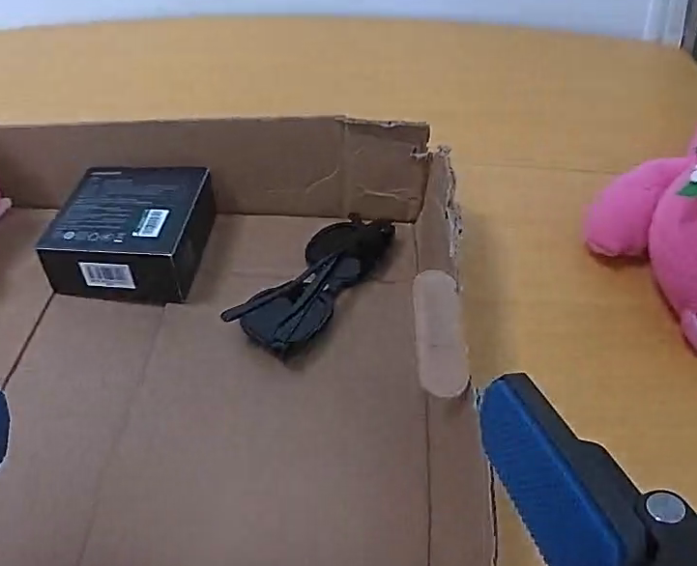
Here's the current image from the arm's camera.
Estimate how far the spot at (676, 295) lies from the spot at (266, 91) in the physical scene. 45.6 centimetres
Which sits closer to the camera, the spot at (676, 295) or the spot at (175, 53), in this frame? The spot at (676, 295)
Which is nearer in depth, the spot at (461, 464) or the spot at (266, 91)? The spot at (461, 464)
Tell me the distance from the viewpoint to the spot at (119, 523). 26.7 centimetres
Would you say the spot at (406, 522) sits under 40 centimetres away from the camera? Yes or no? Yes
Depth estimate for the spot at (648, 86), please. 67.5 centimetres
